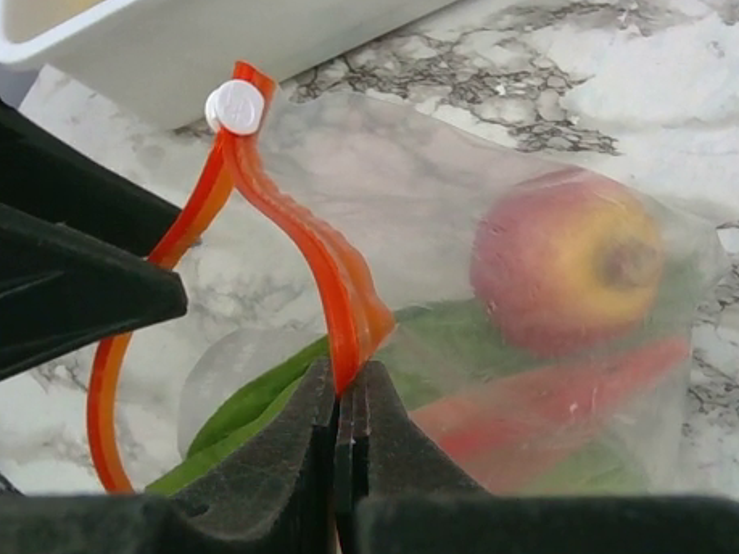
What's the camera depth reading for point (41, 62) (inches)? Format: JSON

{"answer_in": 17.3}

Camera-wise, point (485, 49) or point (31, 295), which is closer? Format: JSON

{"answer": "point (31, 295)"}

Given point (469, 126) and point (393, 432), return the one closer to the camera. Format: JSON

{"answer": "point (393, 432)"}

